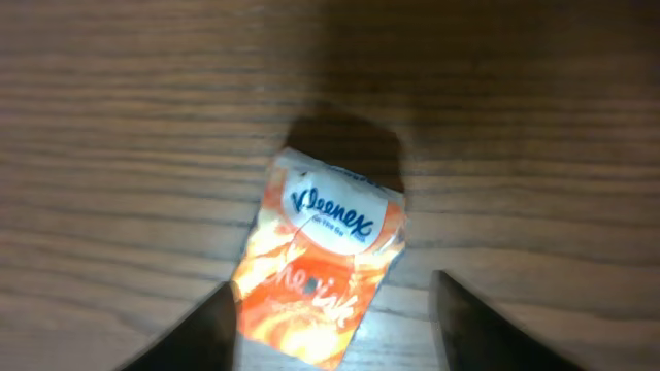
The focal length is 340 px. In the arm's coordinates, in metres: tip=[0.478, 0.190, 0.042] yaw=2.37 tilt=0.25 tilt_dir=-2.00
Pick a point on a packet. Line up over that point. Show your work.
Packet: at (324, 246)
Where the gripper would land: (330, 280)
Gap right in the image ≈ -0.002 m
Gap up in the image ≈ 0.012 m
Image right, in the arm's axes = (cos(yaw), sin(yaw)) = (cos(2.37), sin(2.37)) = (-0.717, 0.697)
Image up, in the arm's axes = (-sin(yaw), cos(yaw)) = (-0.697, -0.717)
Move = gap right × image right + gap up × image up = -0.002 × (-0.717, 0.697) + 0.012 × (-0.697, -0.717) = (-0.007, -0.010) m
Goal = tip + move = (0.478, 0.190) + (-0.007, -0.010) = (0.471, 0.180) m
Distance to move = √((-0.007)² + (-0.010)²) = 0.012 m
Lined up already (within 0.02 m)? 0.012 < 0.02, so yes
